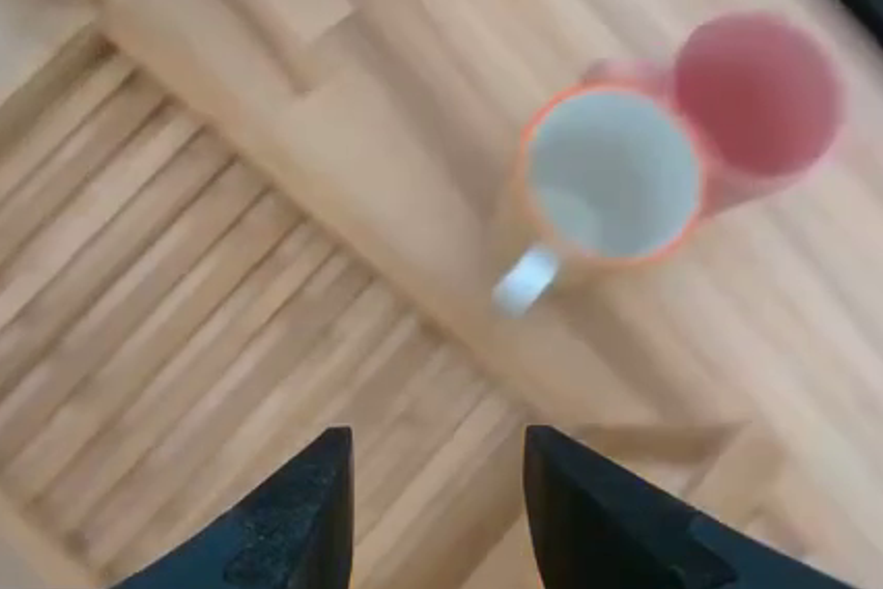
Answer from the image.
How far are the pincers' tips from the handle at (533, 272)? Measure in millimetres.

It measures 203 millimetres.

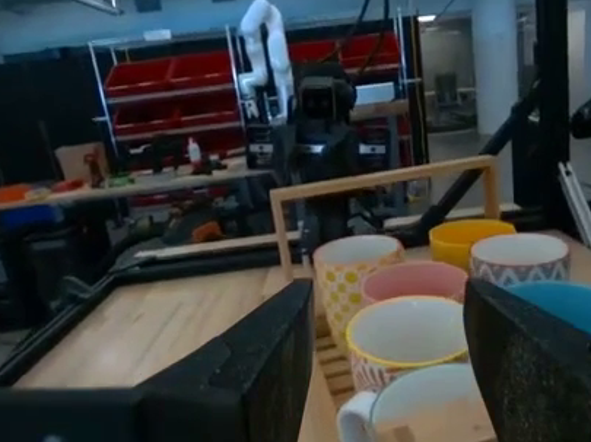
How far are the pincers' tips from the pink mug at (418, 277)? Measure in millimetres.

It measures 324 millimetres.

